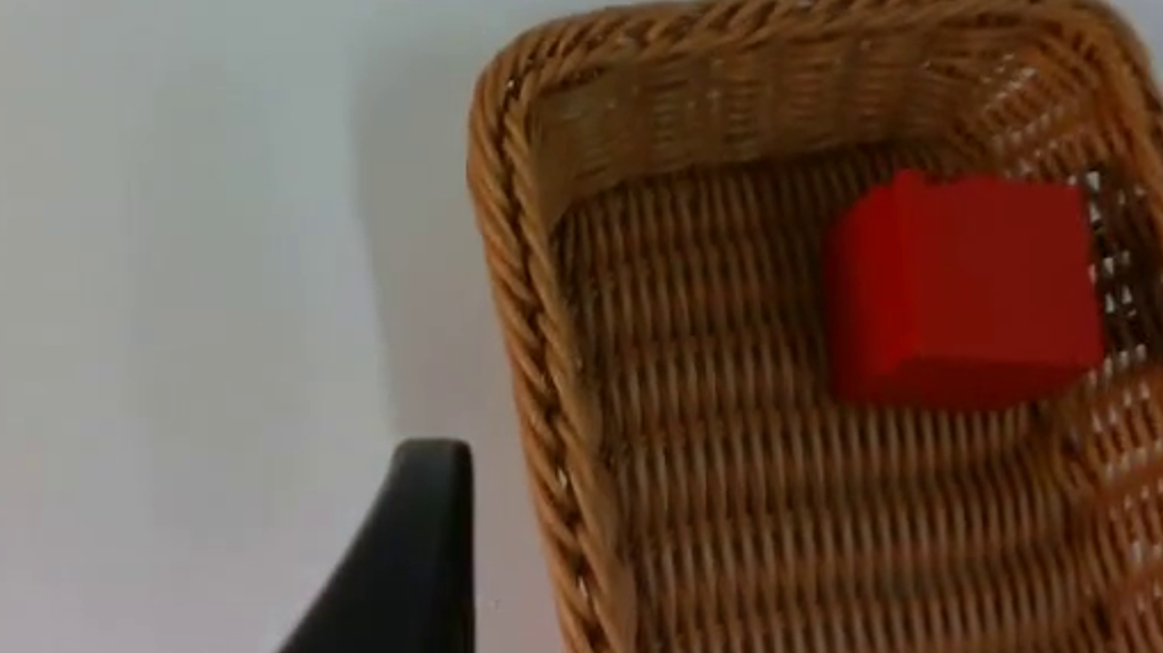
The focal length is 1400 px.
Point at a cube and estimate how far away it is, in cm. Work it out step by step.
Location: (965, 288)
Edge pixels: (828, 291), (1095, 291)
Size in the image = 1095 - 828 = 267 px
Physical size ≈ 6.8 cm
Depth = focal length * physical size / size in the image = 1400 * 6.8 / 267 = 35.7 cm
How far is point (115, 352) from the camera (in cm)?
38.7
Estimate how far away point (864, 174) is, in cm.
42.2
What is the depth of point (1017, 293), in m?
0.353
